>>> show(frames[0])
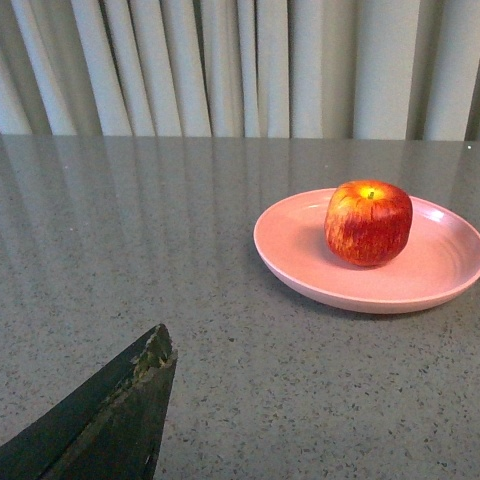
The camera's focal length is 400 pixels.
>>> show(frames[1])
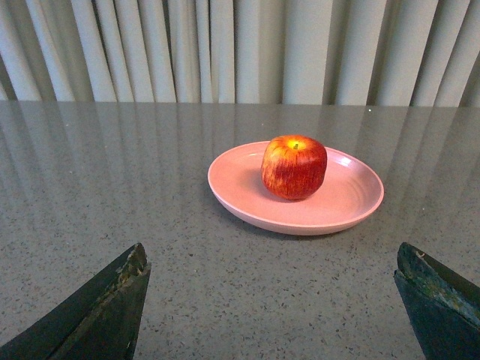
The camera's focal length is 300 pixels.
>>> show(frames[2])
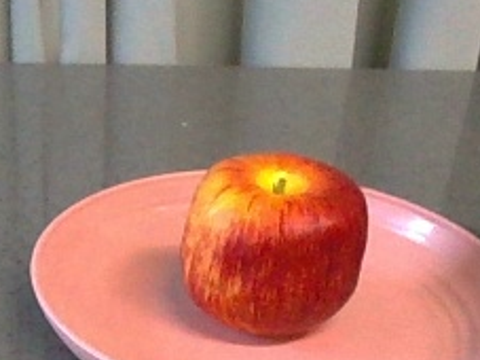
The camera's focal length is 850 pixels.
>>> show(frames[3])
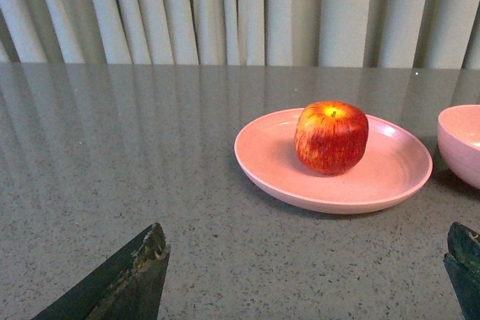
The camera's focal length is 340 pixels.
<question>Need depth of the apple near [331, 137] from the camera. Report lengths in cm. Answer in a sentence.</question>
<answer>The distance between the lens and the apple near [331, 137] is 29.9 centimeters.</answer>
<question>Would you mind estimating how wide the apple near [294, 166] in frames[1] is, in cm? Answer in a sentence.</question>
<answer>From the image, the width of the apple near [294, 166] in frames[1] is estimated at 6.6 centimeters.</answer>
